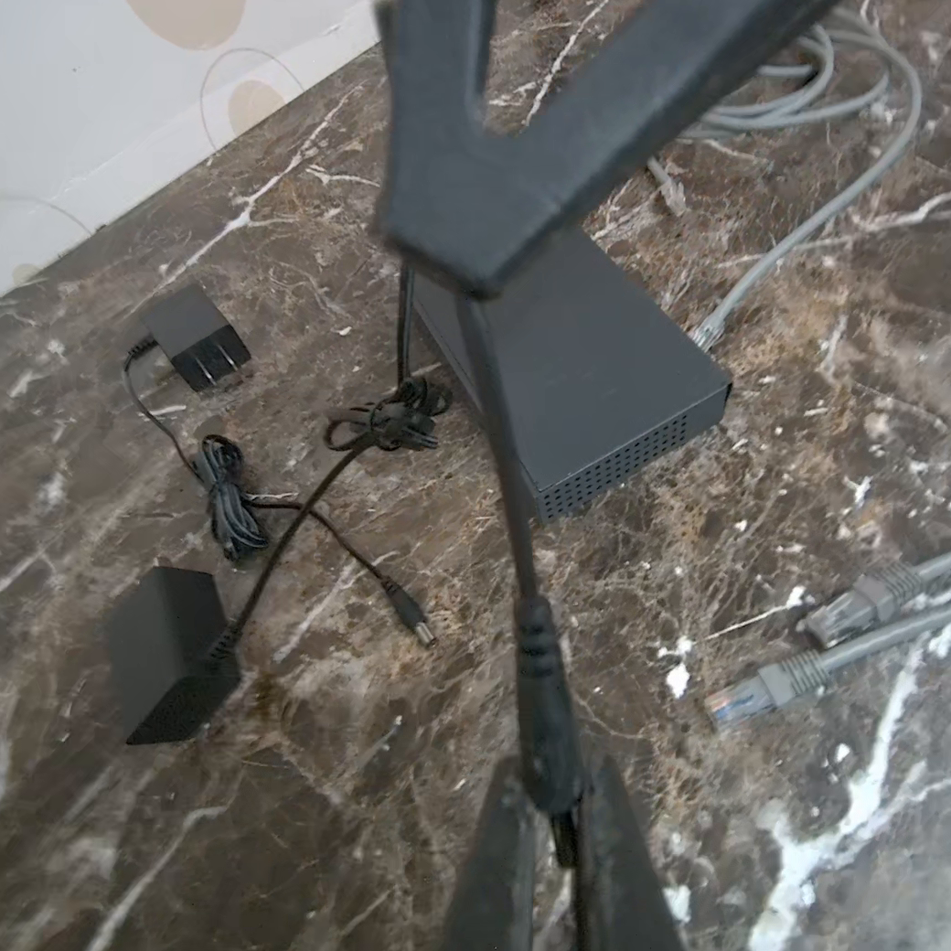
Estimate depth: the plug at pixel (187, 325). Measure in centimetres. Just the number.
33
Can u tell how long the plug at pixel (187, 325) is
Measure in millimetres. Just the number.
56
